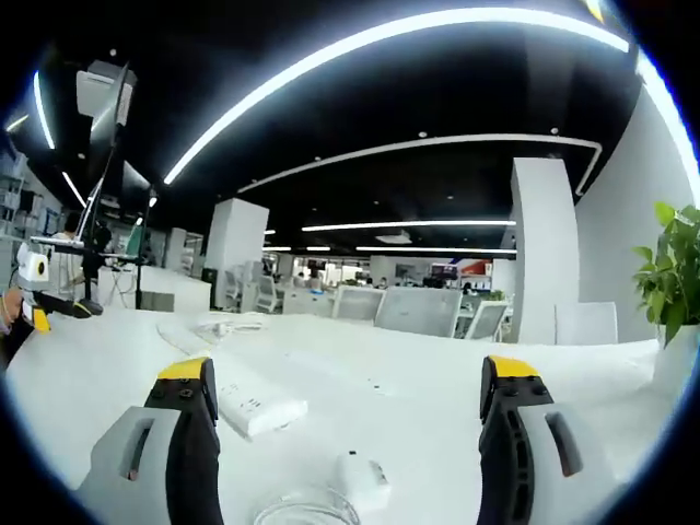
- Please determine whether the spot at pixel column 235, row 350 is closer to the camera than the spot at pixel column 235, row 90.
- Yep
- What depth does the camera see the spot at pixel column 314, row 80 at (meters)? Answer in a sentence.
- I'd say 1.74 meters.
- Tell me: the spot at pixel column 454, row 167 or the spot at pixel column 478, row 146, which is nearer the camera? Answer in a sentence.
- The spot at pixel column 478, row 146 is nearer.
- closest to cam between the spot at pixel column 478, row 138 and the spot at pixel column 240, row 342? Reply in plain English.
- The spot at pixel column 240, row 342, by the look of it.
